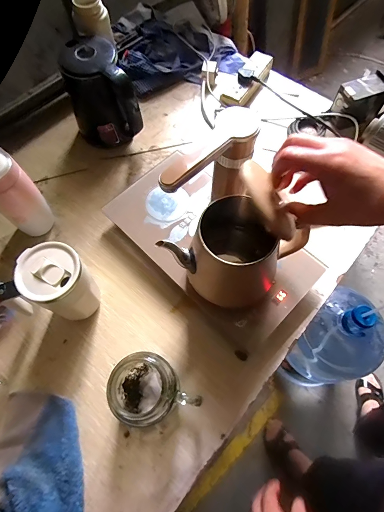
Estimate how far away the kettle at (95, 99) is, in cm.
62.8
